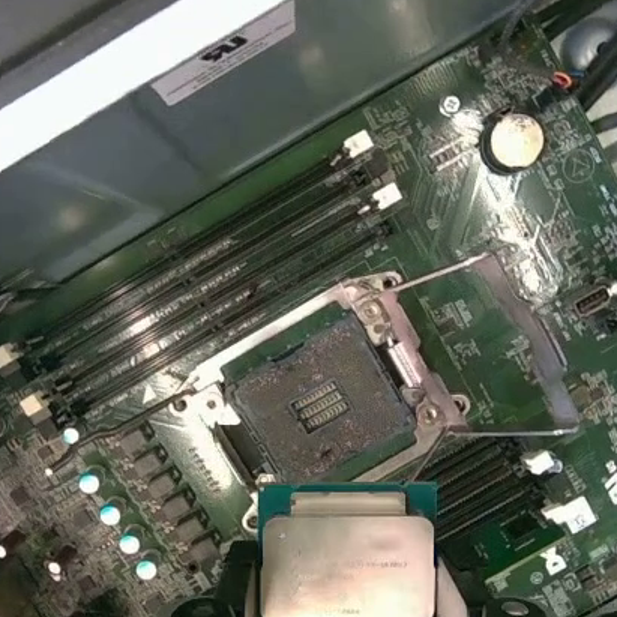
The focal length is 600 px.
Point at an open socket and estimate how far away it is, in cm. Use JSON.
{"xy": [310, 403], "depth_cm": 23.4}
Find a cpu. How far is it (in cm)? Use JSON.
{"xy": [349, 584], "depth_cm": 14.8}
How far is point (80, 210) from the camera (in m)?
0.163
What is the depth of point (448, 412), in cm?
22.3
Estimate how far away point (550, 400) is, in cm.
23.6
